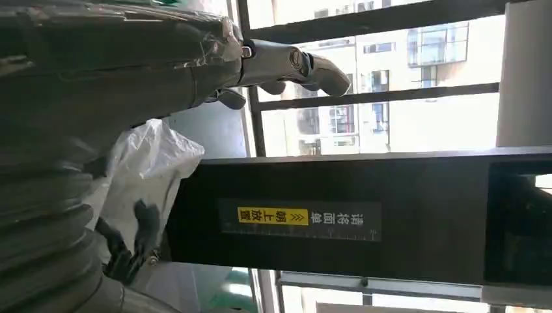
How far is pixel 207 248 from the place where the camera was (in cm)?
36.6

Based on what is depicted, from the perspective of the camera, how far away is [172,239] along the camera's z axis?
383 millimetres

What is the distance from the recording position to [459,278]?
270 millimetres

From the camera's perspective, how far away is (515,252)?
252mm

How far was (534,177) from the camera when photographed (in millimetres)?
241
